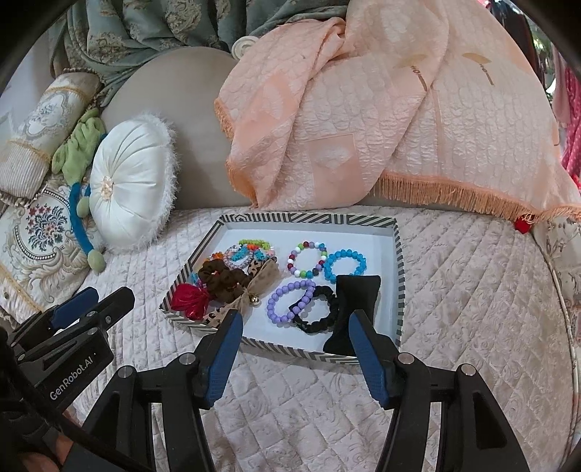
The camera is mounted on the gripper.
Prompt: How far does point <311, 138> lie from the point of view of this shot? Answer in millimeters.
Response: 373 mm

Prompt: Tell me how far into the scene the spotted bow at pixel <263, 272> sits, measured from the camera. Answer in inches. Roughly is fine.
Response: 12 in

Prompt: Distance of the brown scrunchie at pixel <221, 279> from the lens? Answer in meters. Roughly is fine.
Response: 0.29 m

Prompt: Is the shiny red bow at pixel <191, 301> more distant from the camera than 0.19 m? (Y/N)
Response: Y

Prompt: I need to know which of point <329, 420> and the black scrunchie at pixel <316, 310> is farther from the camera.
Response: the black scrunchie at pixel <316, 310>

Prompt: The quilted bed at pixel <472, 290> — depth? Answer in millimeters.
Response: 244 mm

